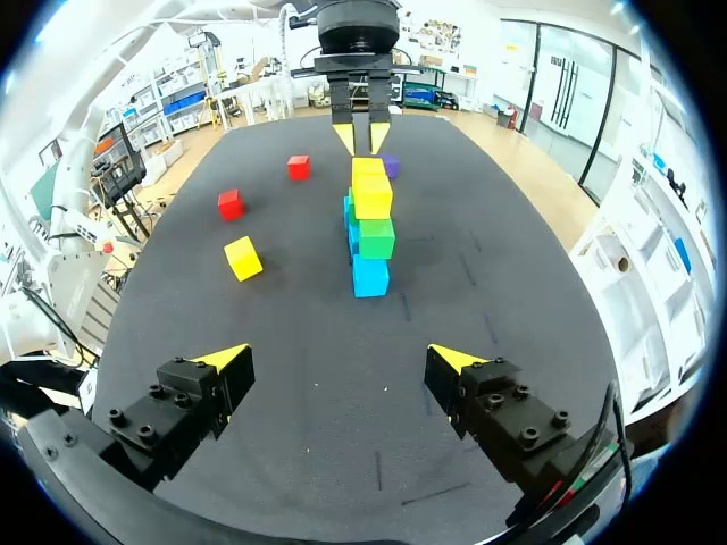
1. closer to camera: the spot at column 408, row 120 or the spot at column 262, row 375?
The spot at column 262, row 375, it seems.
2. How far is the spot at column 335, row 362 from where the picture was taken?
19.2 cm, roughly.
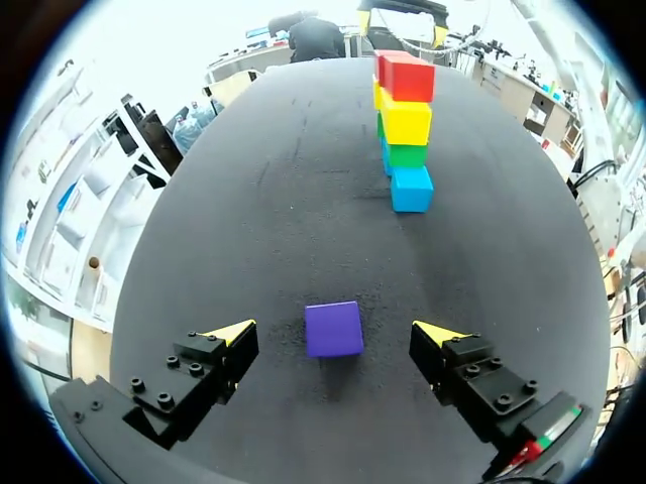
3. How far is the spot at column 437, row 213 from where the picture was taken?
17.5 cm, roughly.
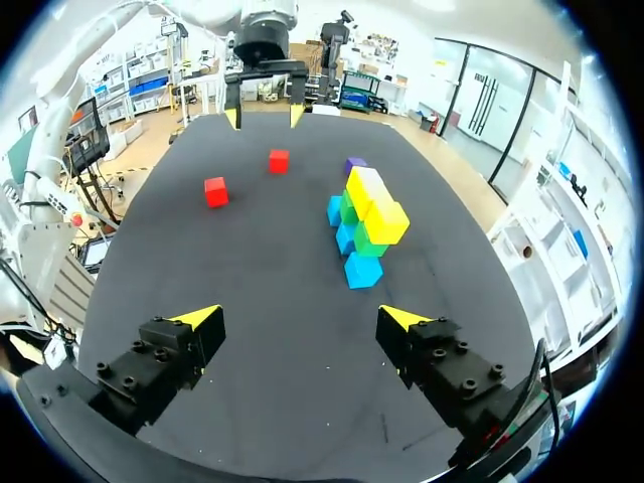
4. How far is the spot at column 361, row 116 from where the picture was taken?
318.4 cm, roughly.
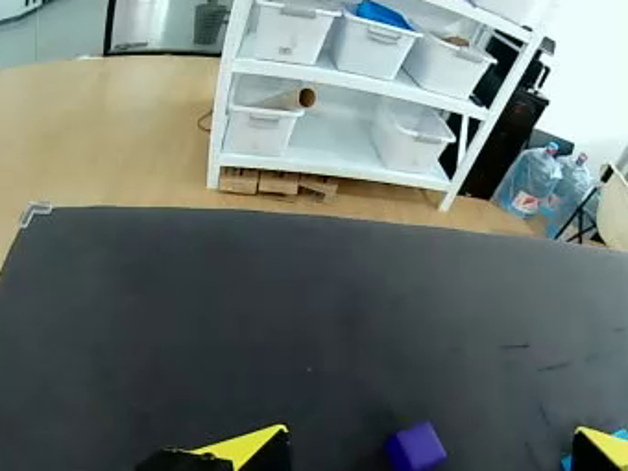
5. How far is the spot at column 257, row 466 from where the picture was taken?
8.3 cm, roughly.
